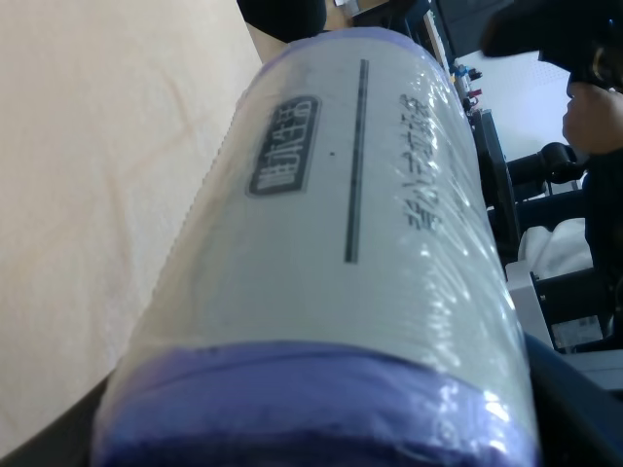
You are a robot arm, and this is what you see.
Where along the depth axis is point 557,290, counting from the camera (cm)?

83.0 centimeters.

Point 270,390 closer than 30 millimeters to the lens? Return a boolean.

False

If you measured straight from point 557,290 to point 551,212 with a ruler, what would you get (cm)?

21.2 centimeters.

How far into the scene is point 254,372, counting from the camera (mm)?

69 millimeters.

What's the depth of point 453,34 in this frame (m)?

3.326 meters.

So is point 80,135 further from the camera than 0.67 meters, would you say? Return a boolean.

False

